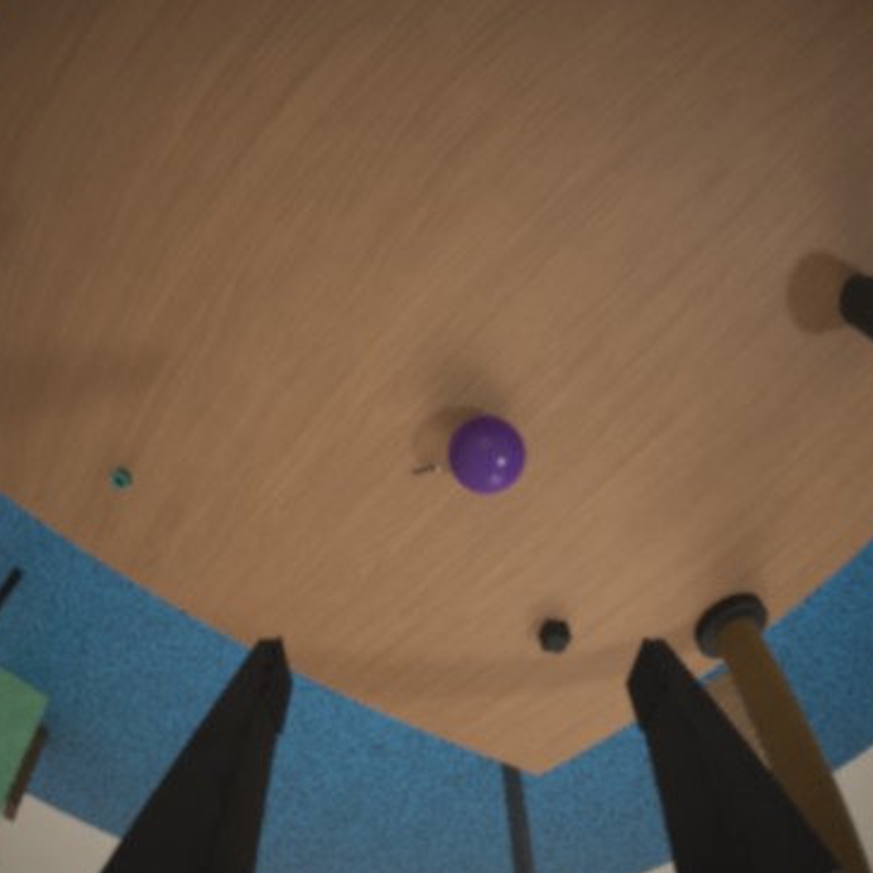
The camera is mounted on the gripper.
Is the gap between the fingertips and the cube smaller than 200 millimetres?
No
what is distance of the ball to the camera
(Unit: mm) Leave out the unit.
359
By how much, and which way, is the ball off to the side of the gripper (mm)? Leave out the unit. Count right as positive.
30
